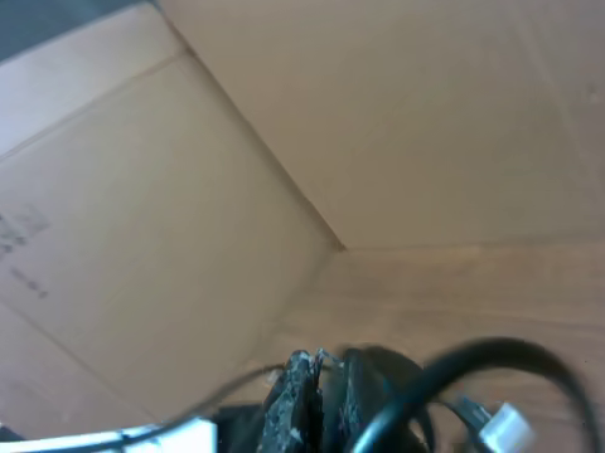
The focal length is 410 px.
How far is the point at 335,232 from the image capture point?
111.5 centimetres

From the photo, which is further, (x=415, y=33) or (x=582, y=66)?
(x=415, y=33)

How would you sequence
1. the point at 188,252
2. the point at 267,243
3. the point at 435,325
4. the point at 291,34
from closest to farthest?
the point at 435,325
the point at 291,34
the point at 188,252
the point at 267,243

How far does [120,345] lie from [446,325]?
2.206 feet

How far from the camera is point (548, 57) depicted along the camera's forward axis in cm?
46.4

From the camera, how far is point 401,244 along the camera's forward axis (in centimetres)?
94.1

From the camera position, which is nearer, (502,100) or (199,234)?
(502,100)

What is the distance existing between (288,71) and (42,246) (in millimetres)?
592

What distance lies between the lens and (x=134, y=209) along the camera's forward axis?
0.940 m

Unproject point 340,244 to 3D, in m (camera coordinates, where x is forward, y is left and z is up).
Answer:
(1.169, -0.113, -0.052)

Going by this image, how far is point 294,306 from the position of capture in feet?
3.561

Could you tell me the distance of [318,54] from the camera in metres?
0.711

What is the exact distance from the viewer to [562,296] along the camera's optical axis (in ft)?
1.787

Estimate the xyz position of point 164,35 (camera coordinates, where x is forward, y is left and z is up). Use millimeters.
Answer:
(1016, 331, 463)

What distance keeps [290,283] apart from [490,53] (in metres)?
0.772

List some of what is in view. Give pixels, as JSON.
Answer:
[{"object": "thin cable strand", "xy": [240, 381]}]

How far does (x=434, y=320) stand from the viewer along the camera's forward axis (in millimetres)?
689

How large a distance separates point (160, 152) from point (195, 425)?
0.782 metres
